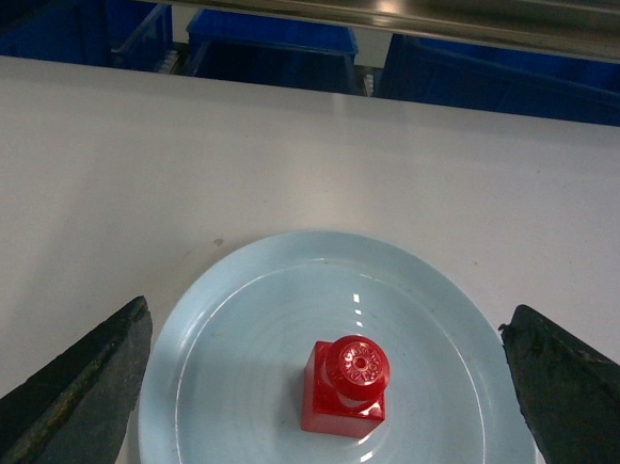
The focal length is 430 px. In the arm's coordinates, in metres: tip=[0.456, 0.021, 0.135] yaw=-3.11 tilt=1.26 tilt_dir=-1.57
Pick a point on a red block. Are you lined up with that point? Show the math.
Red block: pixel (350, 389)
Spot straight below the gripper: (280, 446)
Gap right in the image: about 0.022 m
Gap up in the image: about 0.009 m
Image right, in the arm's axes = (cos(yaw), sin(yaw)) = (cos(-3.11), sin(-3.11)) = (-1.000, -0.032)
Image up, in the arm's axes = (-sin(yaw), cos(yaw)) = (0.032, -1.000)
Move = gap right * image right + gap up * image up = 0.022 * (-1.000, -0.032) + 0.009 * (0.032, -1.000) = (-0.022, -0.010) m
New position = tip + move = (0.456, 0.021) + (-0.022, -0.010) = (0.434, 0.011) m
Length of the move = sqrt((-0.022)^2 + (-0.010)^2) = 0.024 m
Lined up (within 0.02 m)? 0.024 >= 0.02, so no
